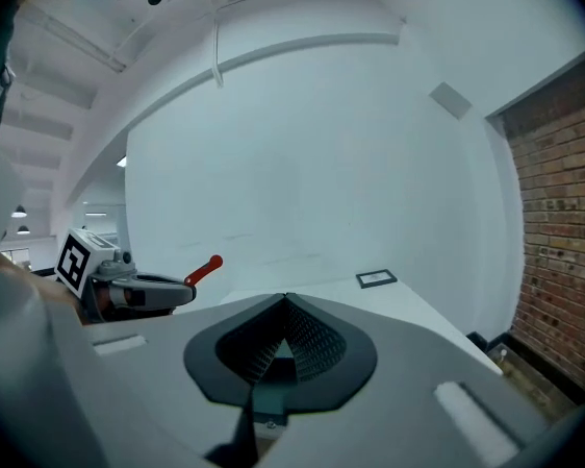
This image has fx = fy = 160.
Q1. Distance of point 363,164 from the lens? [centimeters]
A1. 64.0 centimeters.

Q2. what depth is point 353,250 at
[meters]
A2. 0.694 meters.

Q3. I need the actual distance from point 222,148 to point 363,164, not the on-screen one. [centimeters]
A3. 72.1 centimeters.

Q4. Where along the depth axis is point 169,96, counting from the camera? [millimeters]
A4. 692 millimeters.

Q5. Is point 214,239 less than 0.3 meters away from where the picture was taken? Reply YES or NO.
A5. NO.

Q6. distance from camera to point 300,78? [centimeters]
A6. 61.8 centimeters.

